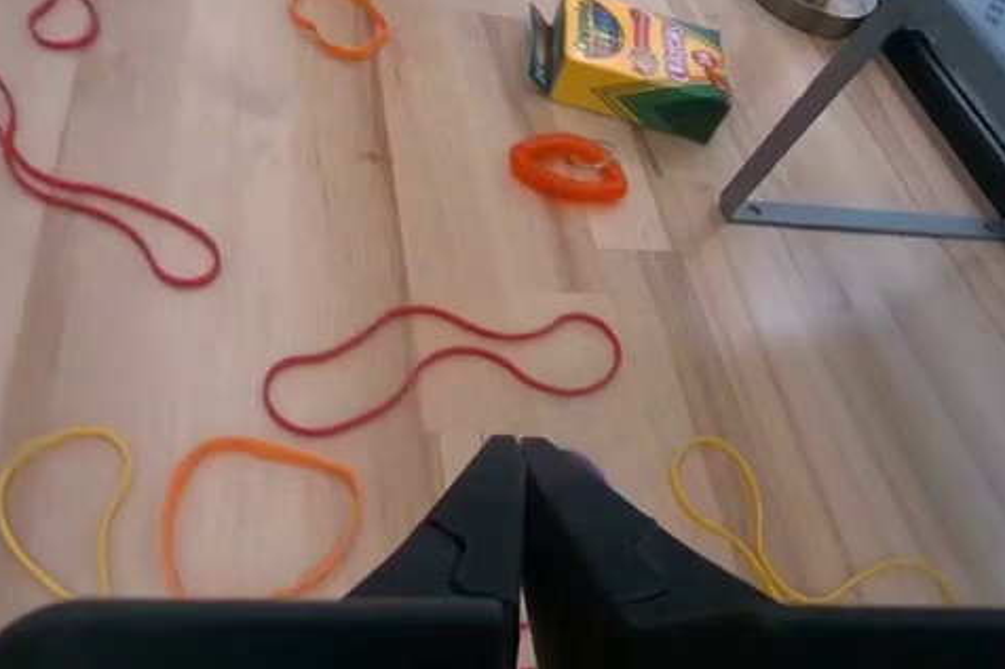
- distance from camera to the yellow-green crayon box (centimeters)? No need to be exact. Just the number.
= 36
